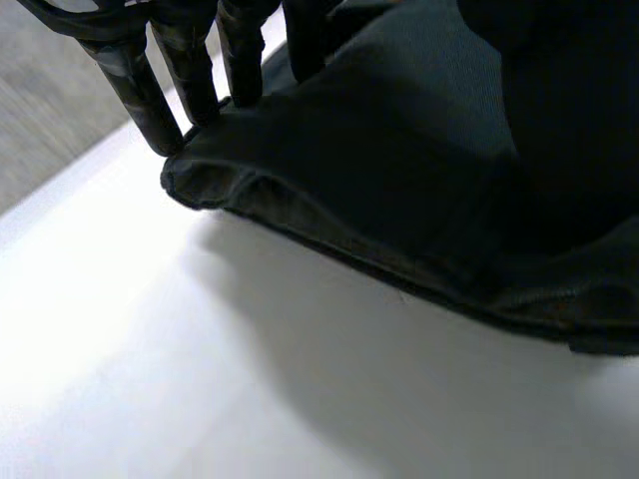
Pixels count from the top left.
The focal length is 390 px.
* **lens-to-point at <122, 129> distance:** 0.55 m
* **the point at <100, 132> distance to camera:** 0.55 m
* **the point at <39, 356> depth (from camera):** 0.20 m
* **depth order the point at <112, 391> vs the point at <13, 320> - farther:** the point at <13, 320>
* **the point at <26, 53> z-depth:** 0.48 m
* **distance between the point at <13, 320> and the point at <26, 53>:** 0.41 m
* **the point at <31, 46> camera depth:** 0.48 m
